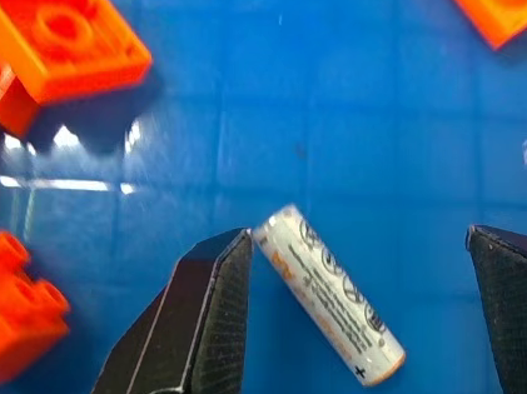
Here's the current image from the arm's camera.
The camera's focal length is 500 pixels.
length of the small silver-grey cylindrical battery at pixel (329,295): 4.8 cm.
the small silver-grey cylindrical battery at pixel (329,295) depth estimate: 11.8 cm.
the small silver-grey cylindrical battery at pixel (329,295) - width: 1.3 cm.
